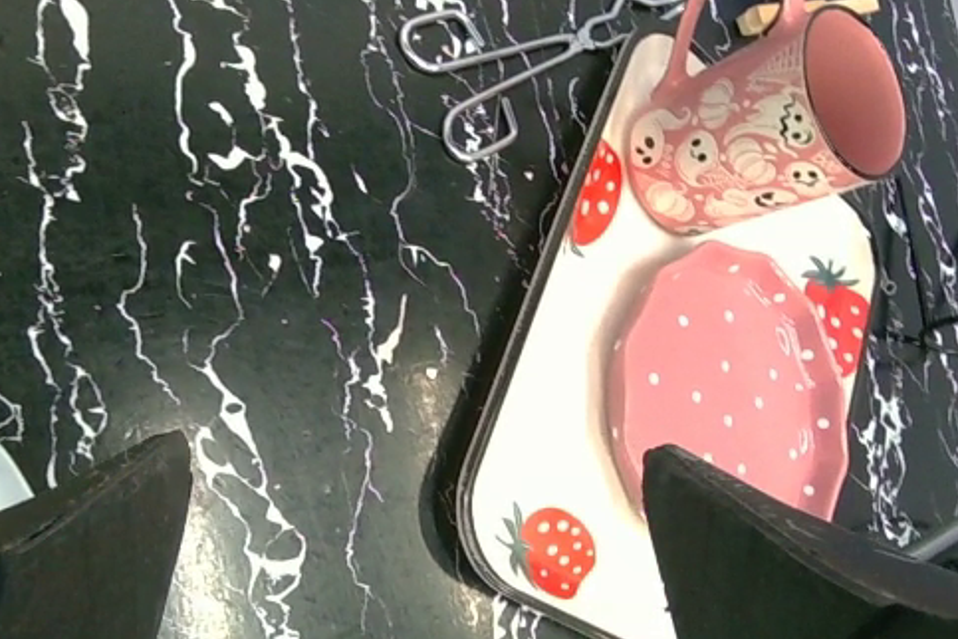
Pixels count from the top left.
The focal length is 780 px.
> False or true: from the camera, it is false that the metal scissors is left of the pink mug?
false
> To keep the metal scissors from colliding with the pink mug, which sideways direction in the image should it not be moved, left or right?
right
